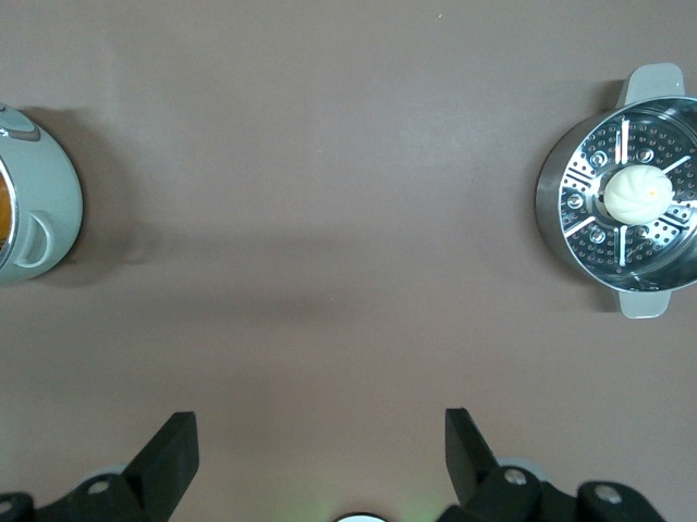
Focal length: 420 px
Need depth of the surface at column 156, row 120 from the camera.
About 59.6 cm from the camera.
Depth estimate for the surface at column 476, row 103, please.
Roughly 56.7 cm from the viewpoint.
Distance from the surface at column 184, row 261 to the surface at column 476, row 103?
Straight line: 47.6 cm.
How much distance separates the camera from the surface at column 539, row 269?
Looks like 60.5 cm.
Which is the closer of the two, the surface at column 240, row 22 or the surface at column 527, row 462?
The surface at column 240, row 22 is closest.
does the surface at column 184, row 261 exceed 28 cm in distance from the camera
Yes
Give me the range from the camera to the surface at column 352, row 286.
62.5 cm or so.
